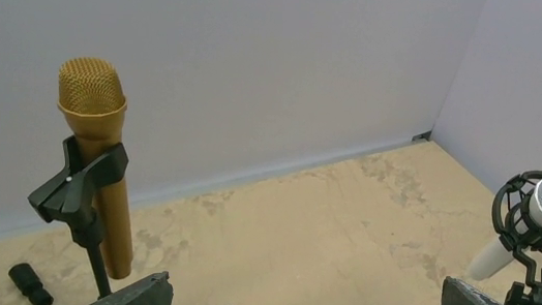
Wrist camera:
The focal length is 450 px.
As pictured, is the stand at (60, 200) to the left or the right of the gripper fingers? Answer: left
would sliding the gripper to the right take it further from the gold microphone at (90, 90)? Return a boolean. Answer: true
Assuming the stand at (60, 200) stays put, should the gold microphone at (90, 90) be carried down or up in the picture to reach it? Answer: down
